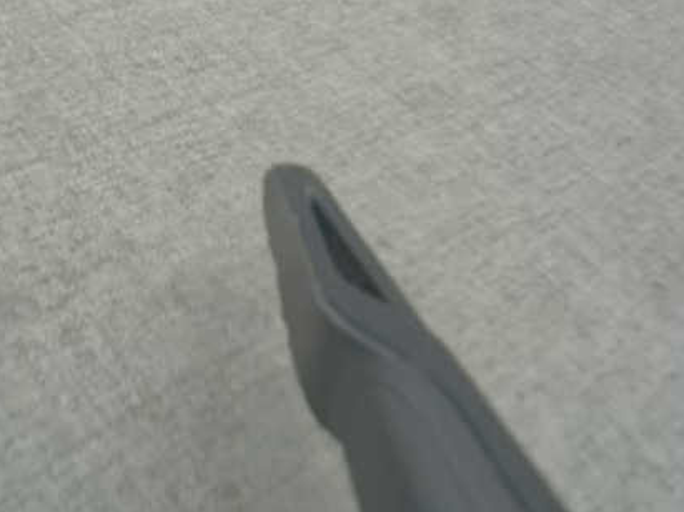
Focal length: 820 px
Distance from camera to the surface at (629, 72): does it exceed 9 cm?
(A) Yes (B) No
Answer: A
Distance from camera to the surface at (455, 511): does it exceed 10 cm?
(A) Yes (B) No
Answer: B
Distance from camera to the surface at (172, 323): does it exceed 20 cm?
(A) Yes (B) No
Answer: B
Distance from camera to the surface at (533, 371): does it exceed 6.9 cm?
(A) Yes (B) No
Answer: A
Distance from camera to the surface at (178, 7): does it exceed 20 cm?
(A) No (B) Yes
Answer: A
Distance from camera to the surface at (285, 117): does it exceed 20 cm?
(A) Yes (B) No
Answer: B
